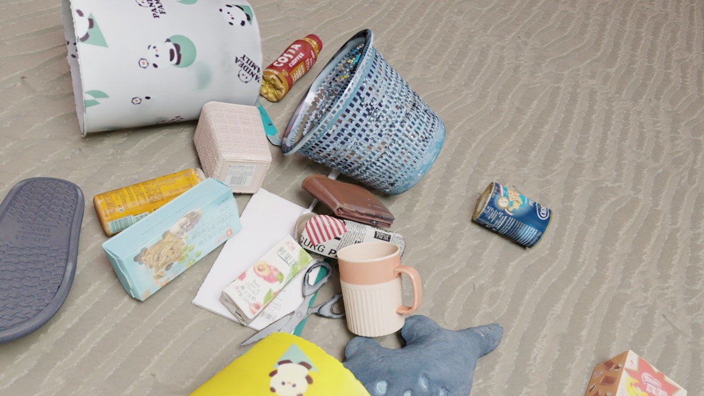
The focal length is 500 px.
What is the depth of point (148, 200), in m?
0.674
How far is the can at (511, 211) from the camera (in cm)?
85.6
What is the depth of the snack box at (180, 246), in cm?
66.6
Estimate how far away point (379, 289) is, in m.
0.625
